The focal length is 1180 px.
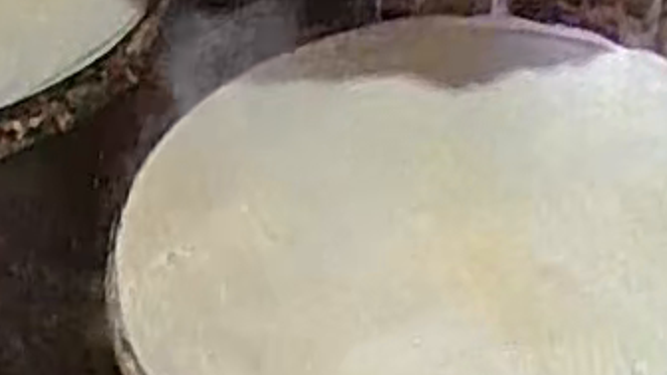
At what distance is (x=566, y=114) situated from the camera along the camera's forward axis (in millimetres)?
719

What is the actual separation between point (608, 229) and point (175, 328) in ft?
0.793

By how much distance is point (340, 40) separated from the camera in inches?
32.24

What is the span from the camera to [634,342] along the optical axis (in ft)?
1.979

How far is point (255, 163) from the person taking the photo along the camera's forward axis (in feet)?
2.334

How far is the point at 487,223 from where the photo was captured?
25.80 inches

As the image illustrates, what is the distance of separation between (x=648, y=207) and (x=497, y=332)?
0.446 feet

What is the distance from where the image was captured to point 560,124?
70.9 centimetres

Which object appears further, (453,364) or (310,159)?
(310,159)

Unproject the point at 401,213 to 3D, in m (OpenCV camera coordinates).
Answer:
(0.038, 0.015, 0.671)

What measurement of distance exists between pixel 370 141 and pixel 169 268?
5.91 inches

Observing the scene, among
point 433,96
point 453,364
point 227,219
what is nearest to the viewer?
point 453,364

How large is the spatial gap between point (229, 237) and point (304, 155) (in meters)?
0.079

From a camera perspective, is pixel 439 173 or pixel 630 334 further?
pixel 439 173

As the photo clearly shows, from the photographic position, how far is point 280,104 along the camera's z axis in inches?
29.63

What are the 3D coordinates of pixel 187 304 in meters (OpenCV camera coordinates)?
(-0.079, 0.064, 0.634)

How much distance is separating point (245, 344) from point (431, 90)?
225 millimetres

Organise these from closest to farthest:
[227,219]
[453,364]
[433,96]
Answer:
[453,364] → [227,219] → [433,96]

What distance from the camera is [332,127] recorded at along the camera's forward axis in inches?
28.81

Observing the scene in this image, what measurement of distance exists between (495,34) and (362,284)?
9.70 inches

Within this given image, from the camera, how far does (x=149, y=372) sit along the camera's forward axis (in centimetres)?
60.9

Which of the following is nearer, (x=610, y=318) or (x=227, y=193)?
(x=610, y=318)

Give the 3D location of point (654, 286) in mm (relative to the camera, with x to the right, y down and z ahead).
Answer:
(168, 52, 641)
